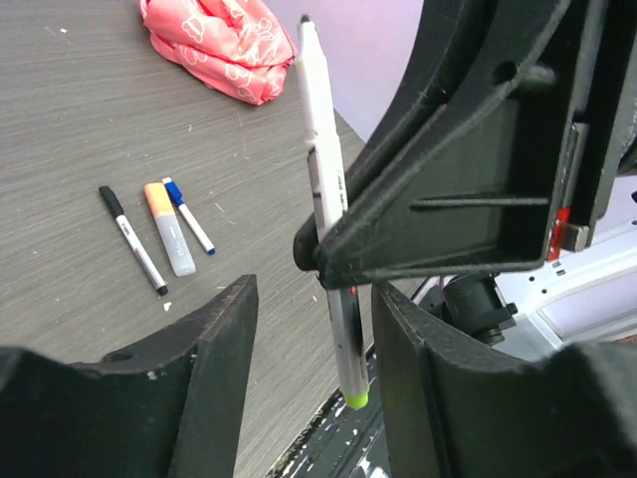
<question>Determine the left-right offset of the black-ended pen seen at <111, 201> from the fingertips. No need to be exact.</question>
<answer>22 centimeters left.</answer>
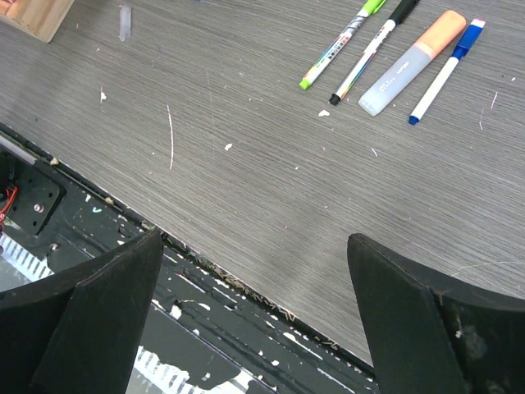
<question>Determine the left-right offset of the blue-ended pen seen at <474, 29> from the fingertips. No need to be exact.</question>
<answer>20 centimeters right.</answer>
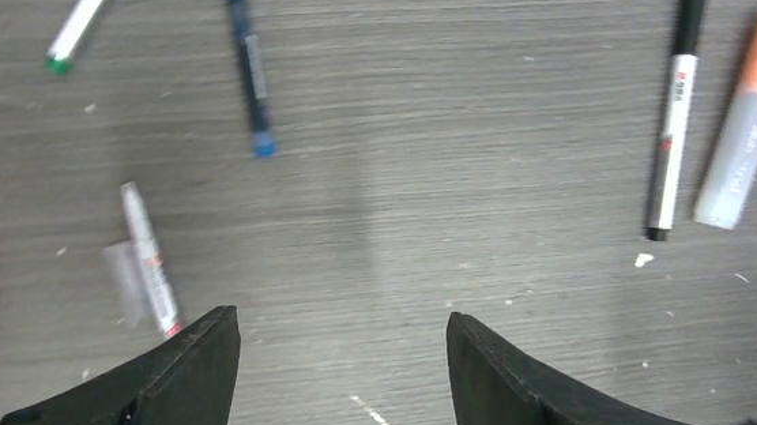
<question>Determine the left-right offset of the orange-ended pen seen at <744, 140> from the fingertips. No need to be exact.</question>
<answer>21 centimeters right.</answer>
